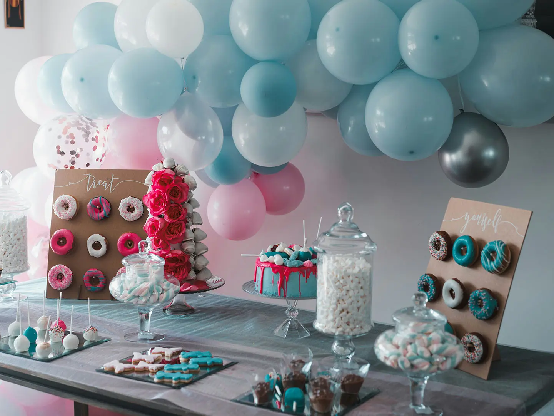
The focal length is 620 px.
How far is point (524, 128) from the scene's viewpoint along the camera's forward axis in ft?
6.97

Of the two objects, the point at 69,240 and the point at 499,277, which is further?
the point at 69,240

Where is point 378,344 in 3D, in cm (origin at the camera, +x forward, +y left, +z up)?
(131, -21, -29)

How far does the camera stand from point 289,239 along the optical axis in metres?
2.66

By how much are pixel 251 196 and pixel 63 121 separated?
83cm

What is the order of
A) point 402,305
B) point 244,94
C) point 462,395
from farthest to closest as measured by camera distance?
point 402,305
point 244,94
point 462,395

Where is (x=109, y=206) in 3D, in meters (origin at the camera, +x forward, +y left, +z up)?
(2.17, 0.59, 0.00)

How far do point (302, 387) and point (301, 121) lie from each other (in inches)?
37.8

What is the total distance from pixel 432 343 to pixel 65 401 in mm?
935

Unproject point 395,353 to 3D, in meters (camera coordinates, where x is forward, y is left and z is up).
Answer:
(1.26, -0.24, -0.30)

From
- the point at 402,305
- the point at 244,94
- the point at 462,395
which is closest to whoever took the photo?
the point at 462,395

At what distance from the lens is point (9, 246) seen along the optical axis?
209 centimetres

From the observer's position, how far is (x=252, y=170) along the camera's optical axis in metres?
2.33

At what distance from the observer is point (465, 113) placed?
188cm

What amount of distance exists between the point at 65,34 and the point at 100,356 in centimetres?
211

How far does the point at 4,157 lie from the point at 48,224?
81 cm

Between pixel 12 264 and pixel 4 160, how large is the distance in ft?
3.80

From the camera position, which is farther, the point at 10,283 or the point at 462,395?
the point at 10,283

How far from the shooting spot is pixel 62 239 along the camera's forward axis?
7.18 feet

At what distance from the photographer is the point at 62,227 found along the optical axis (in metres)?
2.21

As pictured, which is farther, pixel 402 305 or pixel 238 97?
pixel 402 305

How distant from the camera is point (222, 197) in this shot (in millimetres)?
2261

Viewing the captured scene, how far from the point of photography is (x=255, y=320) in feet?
6.52
